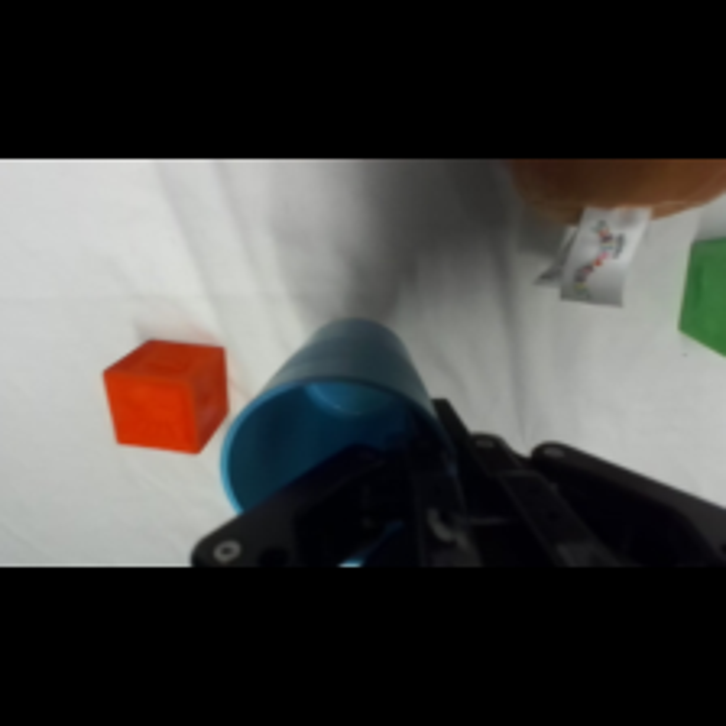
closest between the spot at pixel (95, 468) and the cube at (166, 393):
the cube at (166, 393)
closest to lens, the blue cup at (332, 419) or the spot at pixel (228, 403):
the blue cup at (332, 419)
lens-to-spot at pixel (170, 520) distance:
36 cm
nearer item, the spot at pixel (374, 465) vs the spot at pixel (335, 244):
the spot at pixel (374, 465)
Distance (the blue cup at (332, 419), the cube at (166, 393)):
12 cm
